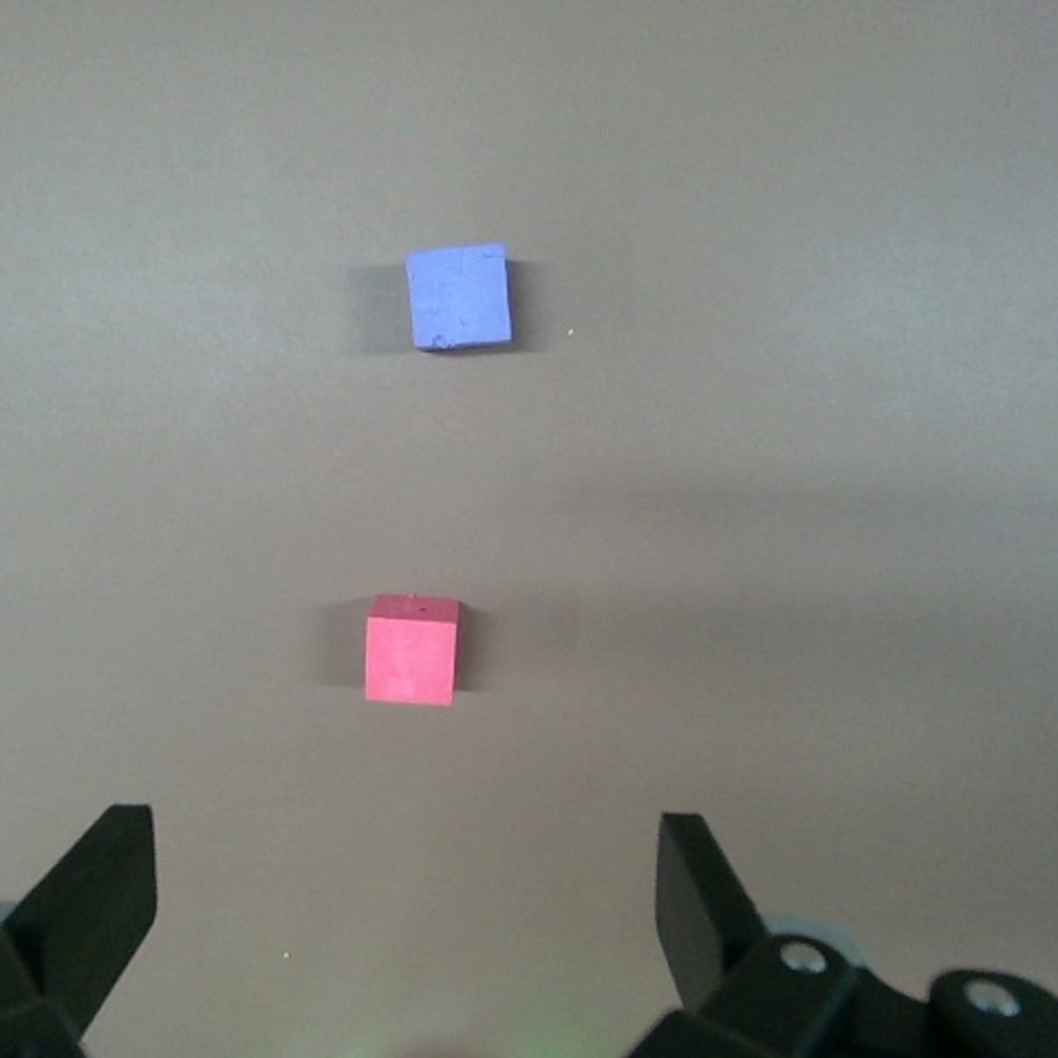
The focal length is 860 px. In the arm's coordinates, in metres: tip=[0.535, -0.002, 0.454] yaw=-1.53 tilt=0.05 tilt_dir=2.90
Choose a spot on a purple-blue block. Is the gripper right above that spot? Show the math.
Purple-blue block: pixel (457, 281)
Where the gripper would land: (456, 537)
Error right in the picture ≈ 0.005 m
Error up in the picture ≈ 0.170 m
Picture right, in the arm's axes = (cos(yaw), sin(yaw)) = (cos(-1.53), sin(-1.53)) = (0.041, -0.999)
Picture up, in the arm's axes = (-sin(yaw), cos(yaw)) = (0.999, 0.041)
Move = error right × picture right + error up × picture up = 0.005 × (0.041, -0.999) + 0.170 × (0.999, 0.041) = (0.170, 0.002) m
Goal = tip + move = (0.535, -0.002) + (0.170, 0.002) = (0.705, 0.000) m
Length of the move = √(0.170² + 0.002²) = 0.170 m
Lined up (within 0.02 m)? 0.170 ≥ 0.02, so no
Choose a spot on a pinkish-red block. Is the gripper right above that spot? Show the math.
Pinkish-red block: pixel (413, 629)
Where the gripper would land: (456, 537)
Error right in the picture ≈ -0.028 m
Error up in the picture ≈ -0.055 m
Picture right, in the arm's axes = (cos(yaw), sin(yaw)) = (cos(-1.53), sin(-1.53)) = (0.041, -0.999)
Picture up, in the arm's axes = (-sin(yaw), cos(yaw)) = (0.999, 0.041)
Move = error right × picture right + error up × picture up = -0.028 × (0.041, -0.999) + (-0.055) × (0.999, 0.041) = (-0.056, 0.026) m
Goal = tip + move = (0.535, -0.002) + (-0.056, 0.026) = (0.479, 0.024) m
Length of the move = √((-0.056)² + 0.026²) = 0.062 m
Lined up (within 0.02 m)? 0.062 ≥ 0.02, so no
